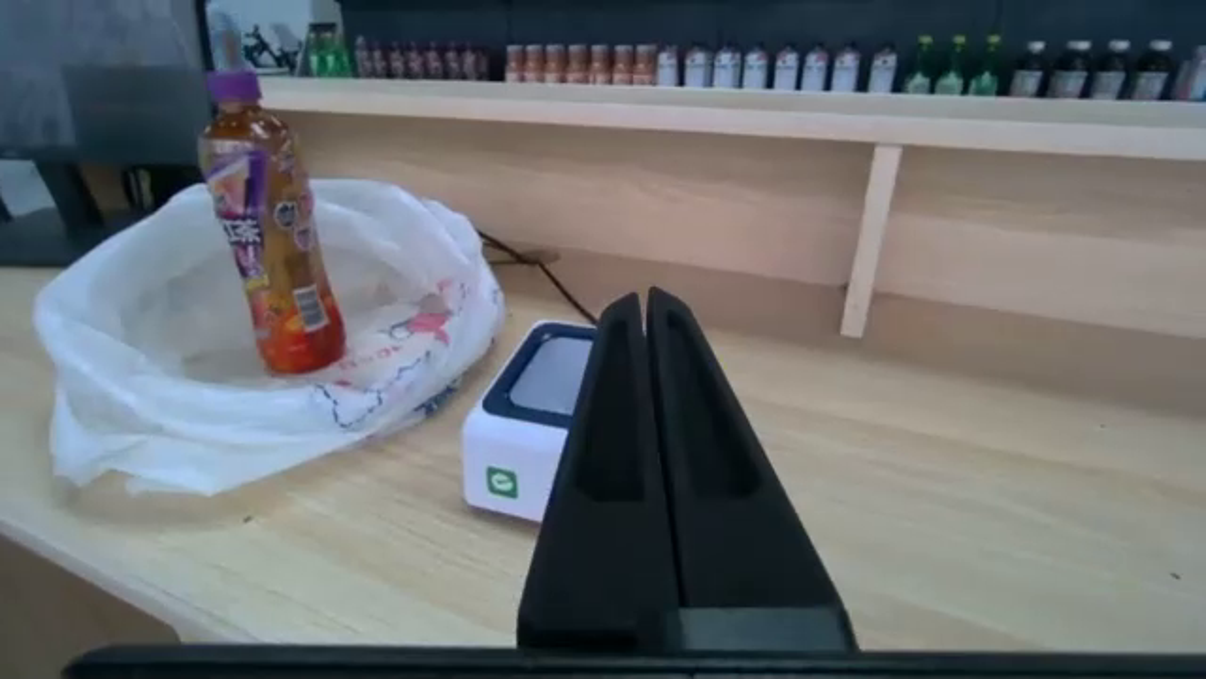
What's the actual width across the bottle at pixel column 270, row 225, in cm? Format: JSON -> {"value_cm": 6.0}
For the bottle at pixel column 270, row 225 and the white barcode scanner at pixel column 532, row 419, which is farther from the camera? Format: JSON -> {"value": "bottle"}
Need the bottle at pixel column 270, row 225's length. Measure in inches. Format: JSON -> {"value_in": 8.9}
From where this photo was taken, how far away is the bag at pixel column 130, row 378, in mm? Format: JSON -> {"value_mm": 404}
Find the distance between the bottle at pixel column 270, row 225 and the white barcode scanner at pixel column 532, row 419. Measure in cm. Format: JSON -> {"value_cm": 25.8}
